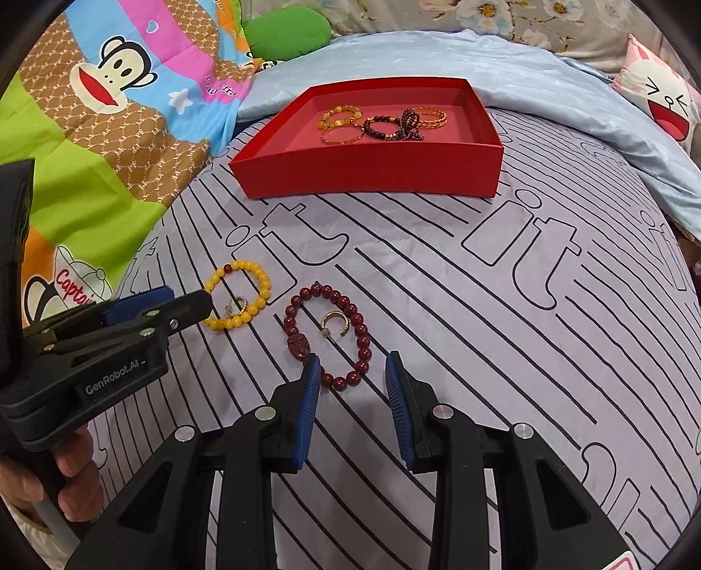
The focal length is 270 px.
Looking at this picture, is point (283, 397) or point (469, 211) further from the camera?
point (469, 211)

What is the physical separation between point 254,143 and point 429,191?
0.189m

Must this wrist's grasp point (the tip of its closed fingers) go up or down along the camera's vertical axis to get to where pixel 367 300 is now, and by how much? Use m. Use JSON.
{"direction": "up", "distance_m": 0.033}

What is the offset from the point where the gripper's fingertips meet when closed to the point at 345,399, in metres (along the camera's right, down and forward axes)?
(-0.005, 0.021, 0.012)

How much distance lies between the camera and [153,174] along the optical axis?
0.323 meters

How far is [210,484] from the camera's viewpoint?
6.1cm

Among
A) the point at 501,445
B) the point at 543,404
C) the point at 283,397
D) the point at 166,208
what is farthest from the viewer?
the point at 166,208

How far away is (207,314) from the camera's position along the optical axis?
0.150m

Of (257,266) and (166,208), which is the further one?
(166,208)

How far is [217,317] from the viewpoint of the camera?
0.189 m

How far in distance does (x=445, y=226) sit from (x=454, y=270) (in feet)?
0.129

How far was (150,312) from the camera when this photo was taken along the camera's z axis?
0.342ft

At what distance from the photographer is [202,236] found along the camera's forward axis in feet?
0.804

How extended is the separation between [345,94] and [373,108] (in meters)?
0.051

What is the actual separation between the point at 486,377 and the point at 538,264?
0.299 ft

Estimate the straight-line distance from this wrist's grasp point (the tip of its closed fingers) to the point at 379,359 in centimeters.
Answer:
2.5

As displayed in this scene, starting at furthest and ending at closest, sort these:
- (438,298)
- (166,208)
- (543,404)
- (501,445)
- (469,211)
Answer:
1. (166,208)
2. (469,211)
3. (438,298)
4. (543,404)
5. (501,445)

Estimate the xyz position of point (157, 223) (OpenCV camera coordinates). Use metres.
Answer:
(-0.262, -0.097, 0.289)

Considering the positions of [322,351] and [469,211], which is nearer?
[322,351]

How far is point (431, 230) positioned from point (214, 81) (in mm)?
649

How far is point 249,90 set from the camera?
442 millimetres

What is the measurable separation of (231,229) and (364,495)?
0.791 feet

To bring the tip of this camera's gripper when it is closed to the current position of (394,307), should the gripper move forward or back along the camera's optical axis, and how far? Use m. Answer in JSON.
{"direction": "forward", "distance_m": 0.035}

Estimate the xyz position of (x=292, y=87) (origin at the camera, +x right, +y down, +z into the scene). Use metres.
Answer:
(-0.106, -0.372, 0.372)

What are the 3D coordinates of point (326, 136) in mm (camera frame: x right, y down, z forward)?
(-33, -204, 305)

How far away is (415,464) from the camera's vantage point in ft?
0.210

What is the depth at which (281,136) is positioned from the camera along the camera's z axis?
0.288m
